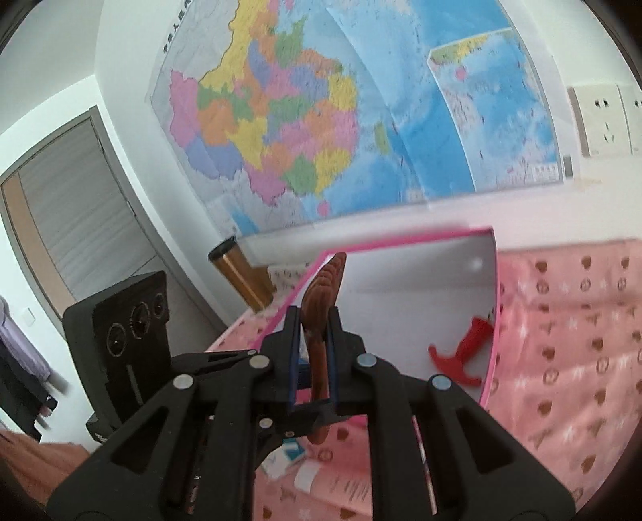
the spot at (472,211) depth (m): 0.285
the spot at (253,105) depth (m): 0.399
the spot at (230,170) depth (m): 0.570
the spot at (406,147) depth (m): 0.292
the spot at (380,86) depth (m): 0.257
